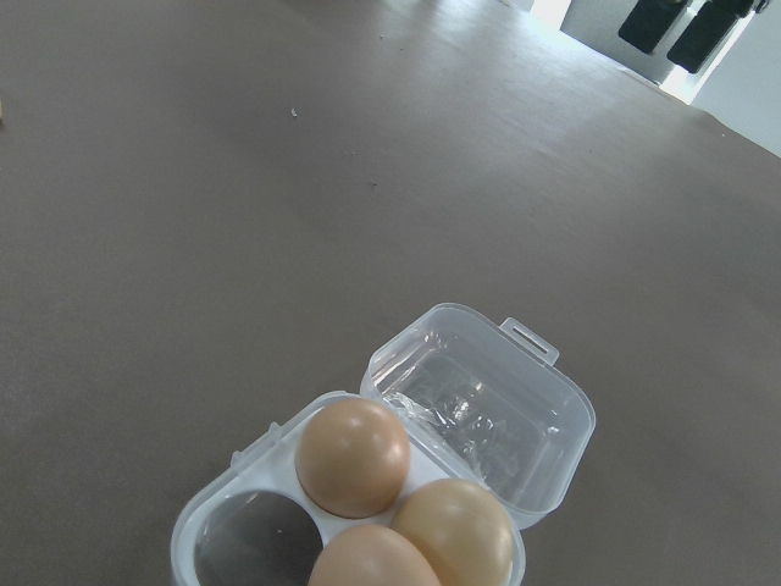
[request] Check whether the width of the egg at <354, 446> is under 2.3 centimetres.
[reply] no
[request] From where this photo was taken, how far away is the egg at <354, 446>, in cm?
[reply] Approximately 19.4 centimetres.
